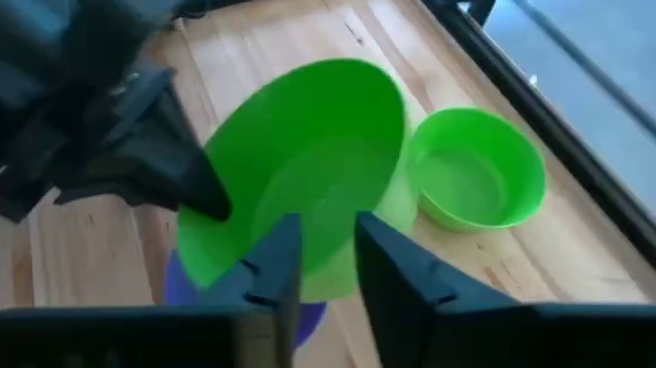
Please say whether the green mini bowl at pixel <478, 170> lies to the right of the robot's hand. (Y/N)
Y
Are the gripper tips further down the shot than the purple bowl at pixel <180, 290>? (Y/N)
N
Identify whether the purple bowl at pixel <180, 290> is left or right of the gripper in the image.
left
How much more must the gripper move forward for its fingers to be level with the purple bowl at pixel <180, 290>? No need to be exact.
12 centimeters
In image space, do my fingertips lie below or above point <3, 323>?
above
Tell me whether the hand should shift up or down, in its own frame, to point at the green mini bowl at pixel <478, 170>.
down
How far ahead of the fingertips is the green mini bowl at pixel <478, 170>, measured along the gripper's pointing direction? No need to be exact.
24 centimeters
